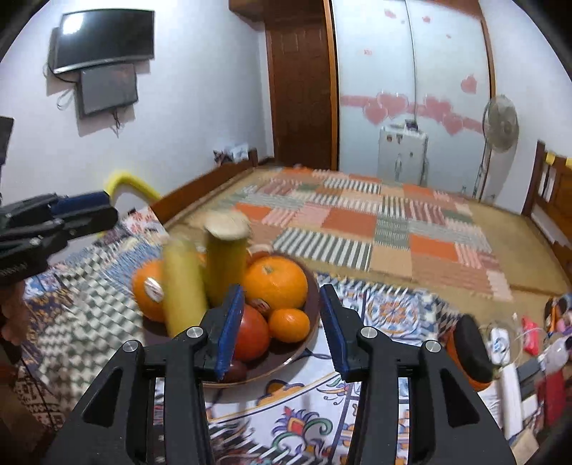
Which of pixel (271,90) and pixel (156,144) is at the greater distance from the camera?
[A] pixel (156,144)
[B] pixel (271,90)

B

Is pixel (324,116) located more distant from the camera compared to pixel (167,127)?
[A] Yes
[B] No

A

Give me the depth of pixel (179,108).
[A] 220 cm
[B] 137 cm

B

Roughly how far is pixel (341,72) from pixel (167,127) in the actual scene?
[A] 289 cm
[B] 151 cm

B

distance camera pixel (355,129)
[A] 173 cm
[B] 97 cm

A

In this picture, how far from the camera is pixel (341,72)?
[A] 74 cm
[B] 37 cm
[C] 149 cm

C

